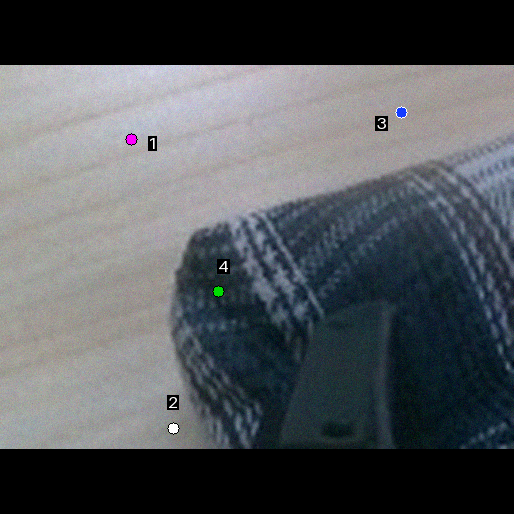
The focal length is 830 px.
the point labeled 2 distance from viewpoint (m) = 0.122
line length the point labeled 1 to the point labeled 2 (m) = 0.064
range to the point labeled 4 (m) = 0.119
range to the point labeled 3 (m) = 0.170
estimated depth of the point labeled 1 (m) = 0.164
